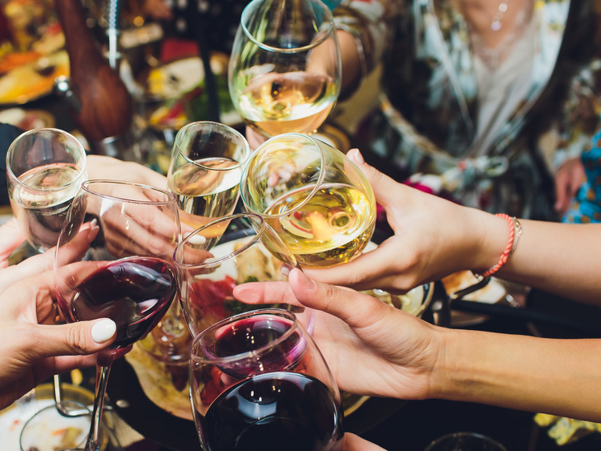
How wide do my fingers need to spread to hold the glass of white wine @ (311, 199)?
7cm
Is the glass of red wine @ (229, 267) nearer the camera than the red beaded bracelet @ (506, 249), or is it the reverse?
The glass of red wine
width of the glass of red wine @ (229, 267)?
9cm
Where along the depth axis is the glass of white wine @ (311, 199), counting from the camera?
40cm
